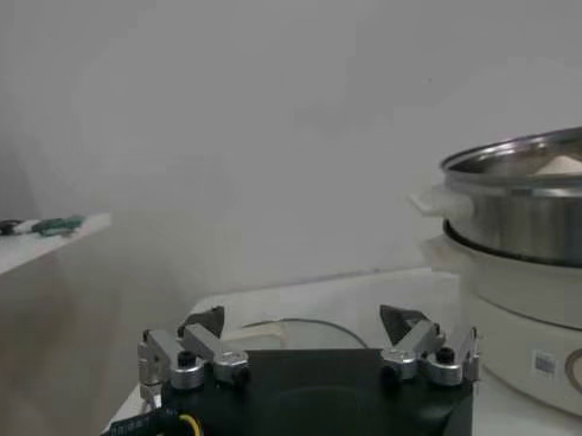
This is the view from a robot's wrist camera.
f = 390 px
Let me know the depth of the cover @ [292, 327].
Answer: 59.1 cm
How much distance separates the camera from the surface at [560, 79]?
Answer: 61.9 cm
Is the steamer @ [541, 206] at less than 20 cm from the camera?
Answer: nope
If I'm looking through this camera, how far away is the surface at [491, 216]?
Answer: 33.9 cm
Can you tell how far the surface at [305, 341] is from the camera?
Answer: 54.4 cm
